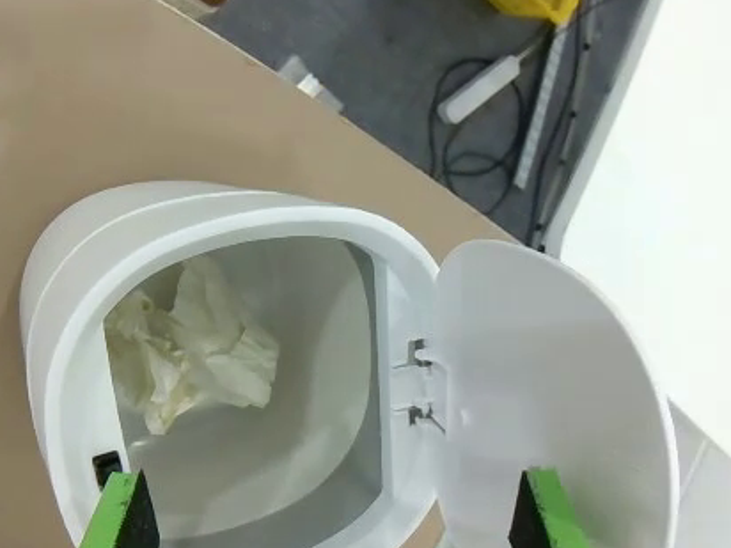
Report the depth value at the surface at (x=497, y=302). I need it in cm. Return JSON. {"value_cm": 16.4}
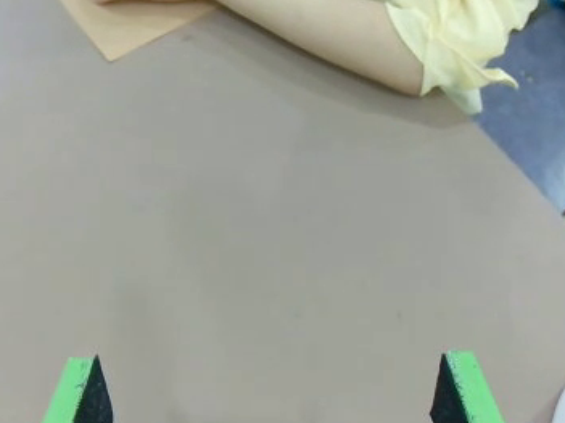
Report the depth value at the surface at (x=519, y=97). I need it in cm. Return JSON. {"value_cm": 175.1}
